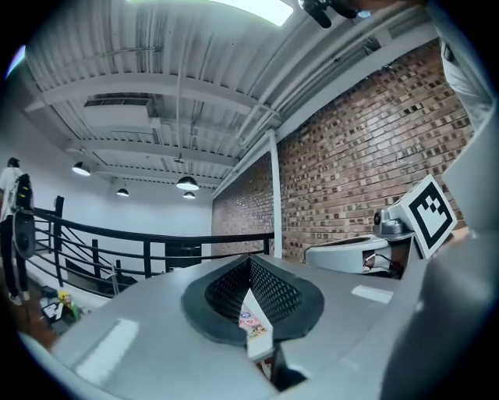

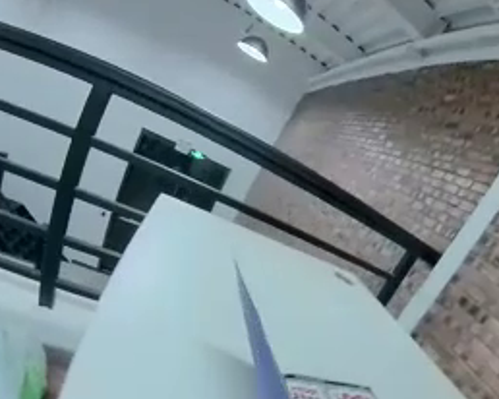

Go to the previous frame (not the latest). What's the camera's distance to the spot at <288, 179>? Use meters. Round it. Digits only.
1.5

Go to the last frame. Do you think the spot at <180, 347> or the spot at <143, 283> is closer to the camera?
spot at <180, 347>

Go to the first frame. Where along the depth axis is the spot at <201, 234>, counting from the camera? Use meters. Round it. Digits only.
5.6

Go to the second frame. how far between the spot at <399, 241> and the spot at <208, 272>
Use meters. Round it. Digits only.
1.0

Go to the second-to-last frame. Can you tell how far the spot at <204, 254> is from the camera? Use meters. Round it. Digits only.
5.8

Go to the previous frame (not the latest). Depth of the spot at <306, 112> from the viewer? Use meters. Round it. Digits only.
1.3

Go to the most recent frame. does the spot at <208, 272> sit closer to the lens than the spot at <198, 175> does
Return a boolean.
True

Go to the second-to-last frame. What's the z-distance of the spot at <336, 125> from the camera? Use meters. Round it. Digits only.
0.9

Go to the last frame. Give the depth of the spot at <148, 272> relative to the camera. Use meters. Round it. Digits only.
0.4

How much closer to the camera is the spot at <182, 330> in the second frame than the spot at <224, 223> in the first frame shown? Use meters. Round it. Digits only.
3.8

